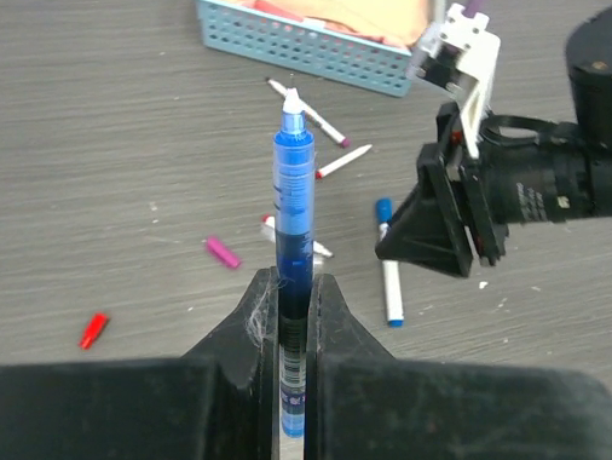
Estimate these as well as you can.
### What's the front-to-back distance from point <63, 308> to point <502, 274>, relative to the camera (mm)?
Around 93mm.

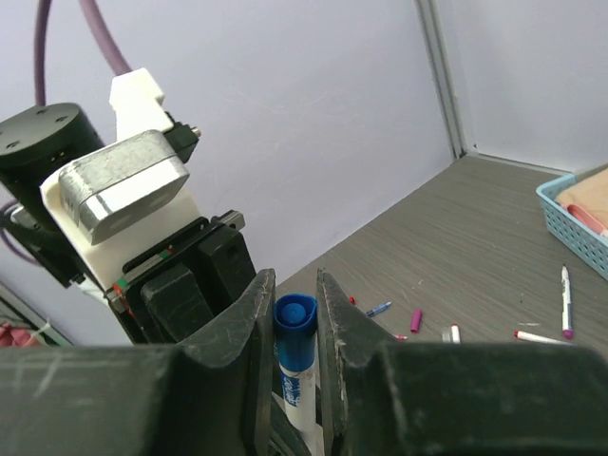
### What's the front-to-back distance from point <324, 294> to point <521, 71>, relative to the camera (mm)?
Around 597mm.

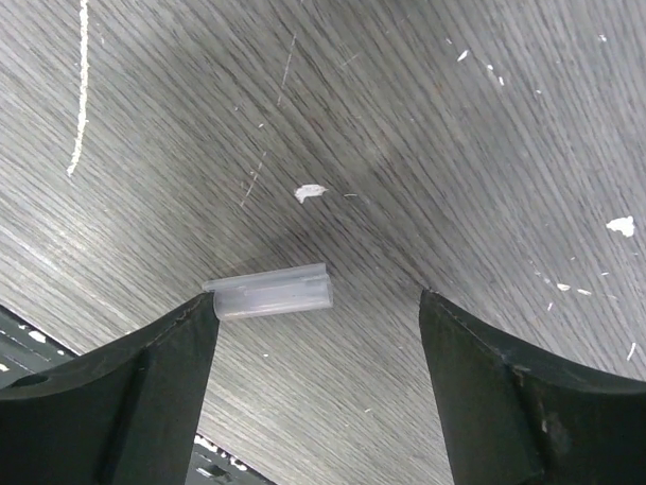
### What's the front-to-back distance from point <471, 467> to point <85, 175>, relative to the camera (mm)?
Around 26mm.

